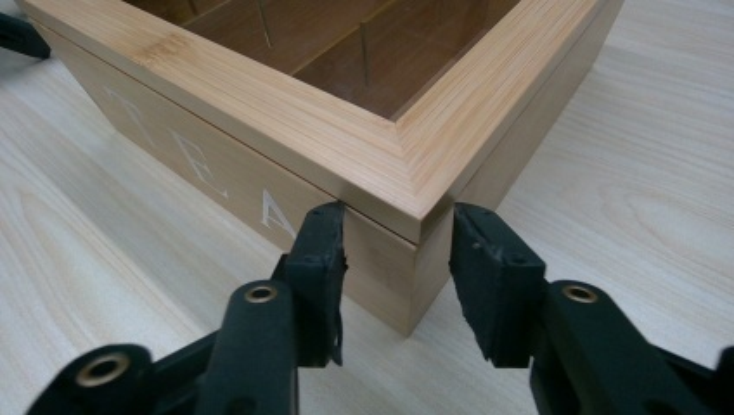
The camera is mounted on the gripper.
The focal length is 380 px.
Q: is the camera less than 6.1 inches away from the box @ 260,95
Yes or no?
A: Yes.
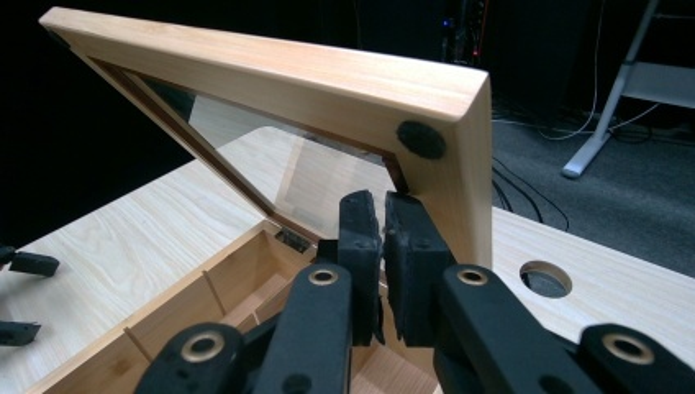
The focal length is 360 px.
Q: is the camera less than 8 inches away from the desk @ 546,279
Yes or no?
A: No.
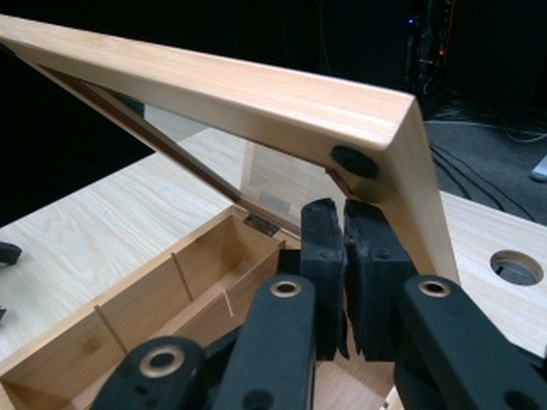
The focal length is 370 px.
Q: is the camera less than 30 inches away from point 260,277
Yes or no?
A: Yes.
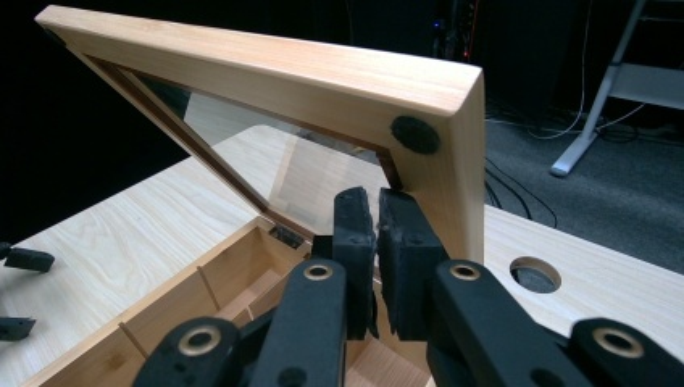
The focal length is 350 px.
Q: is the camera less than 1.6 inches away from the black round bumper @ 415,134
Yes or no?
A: No.
